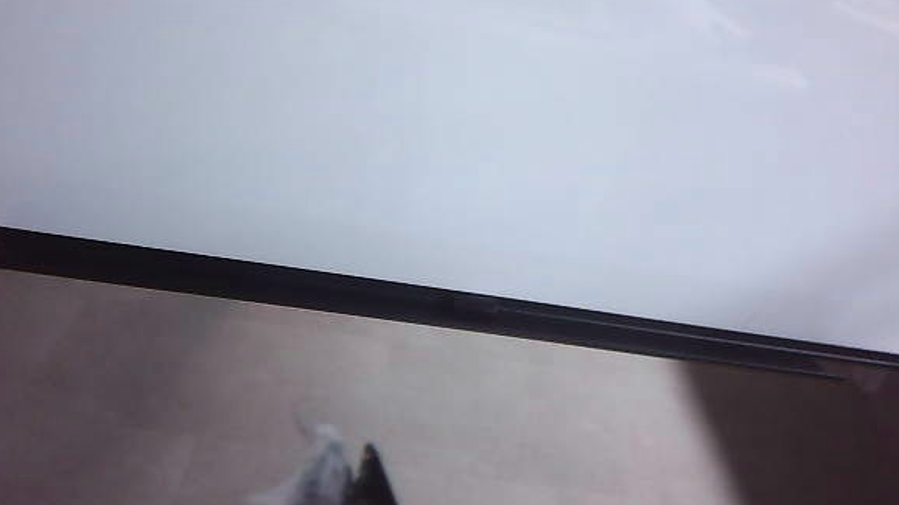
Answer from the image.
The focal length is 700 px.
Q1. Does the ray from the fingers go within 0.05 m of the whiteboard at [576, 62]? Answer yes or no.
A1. No

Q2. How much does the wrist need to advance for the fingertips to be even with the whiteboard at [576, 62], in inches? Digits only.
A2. 13.8

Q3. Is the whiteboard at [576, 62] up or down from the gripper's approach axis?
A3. down

